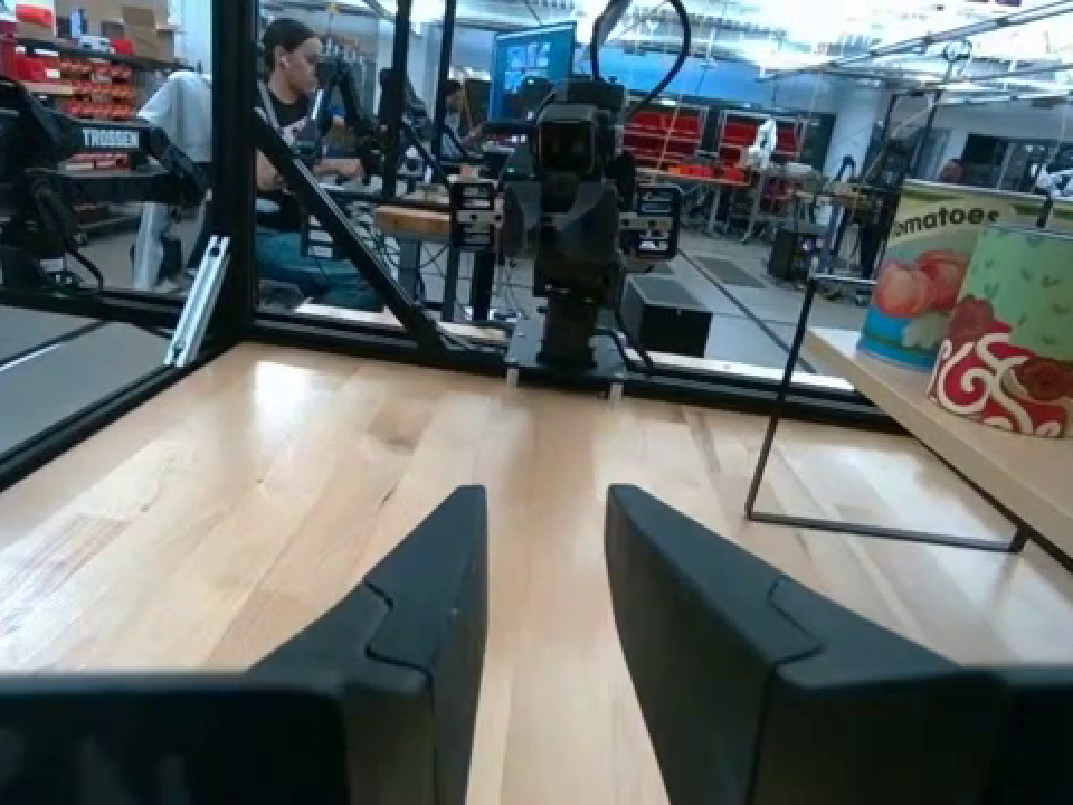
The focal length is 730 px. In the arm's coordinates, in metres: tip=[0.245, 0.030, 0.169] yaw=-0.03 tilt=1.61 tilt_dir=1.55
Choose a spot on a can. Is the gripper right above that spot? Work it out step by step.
Can: pixel (1053, 282)
Spot straight below the gripper: below the picture
Error right in the picture ≈ 0.221 m
Error up in the picture ≈ 0.200 m
Picture right, in the arm's axes = (cos(yaw), sin(yaw)) = (cos(-0.03), sin(-0.03)) = (1.000, -0.030)
Picture up, in the arm's axes = (-sin(yaw), cos(yaw)) = (0.030, 1.000)
Move = error right × picture right + error up × picture up = 0.221 × (1.000, -0.030) + 0.200 × (0.030, 1.000) = (0.227, 0.193) m
Target = tip + move = (0.245, 0.030) + (0.227, 0.193) = (0.472, 0.223) m
Distance to move = √(0.227² + 0.193²) = 0.298 m
Lined up (within 0.02 m)? 0.298 ≥ 0.02, so no
